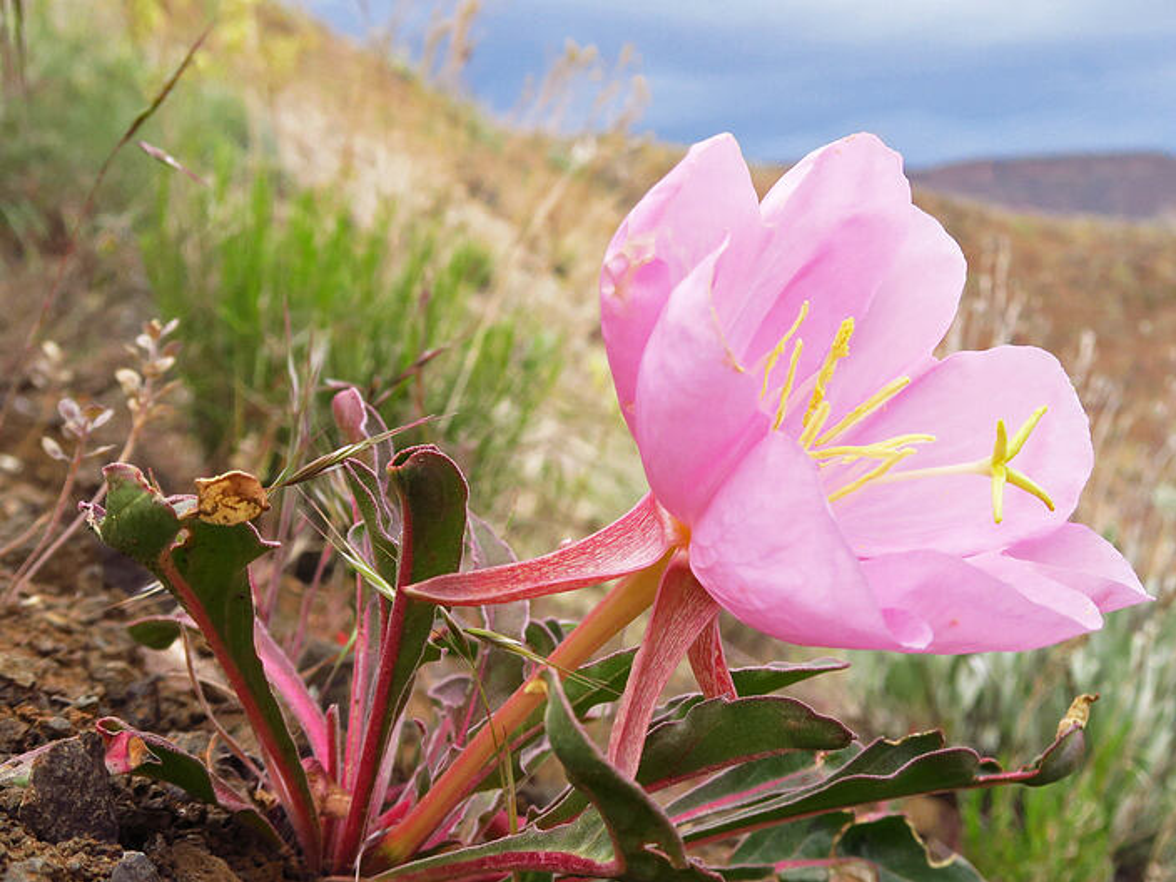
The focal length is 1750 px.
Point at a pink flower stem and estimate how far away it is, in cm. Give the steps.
Position in the image: (513, 717)
Edge pixels: (376, 867), (667, 557)
Size in the image = sqrt((667 - 376)**2 + (867 - 557)**2) = 425 px
Physical size ~ 5.3 cm
Distance = focal length * physical size / size in the image = 1750 * 5.3 / 425 = 21.8 cm
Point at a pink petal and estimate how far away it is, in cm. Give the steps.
Position in the image: (667, 248)
Edge pixels: (617, 395), (730, 137)
Size in the image = sqrt((730 - 617)**2 + (395 - 137)**2) = 282 px
Physical size ~ 3.2 cm
Distance = focal length * physical size / size in the image = 1750 * 3.2 / 282 = 19.9 cm
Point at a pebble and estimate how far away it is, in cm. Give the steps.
Position in the image: (70, 792)
Edge pixels: (70, 725), (70, 837)
Size in the image = 837 - 725 = 112 px
Physical size ~ 1.4 cm
Distance = focal length * physical size / size in the image = 1750 * 1.4 / 112 = 21.9 cm
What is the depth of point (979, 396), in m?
0.226
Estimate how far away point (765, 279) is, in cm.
21.6
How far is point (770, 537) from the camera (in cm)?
18.0
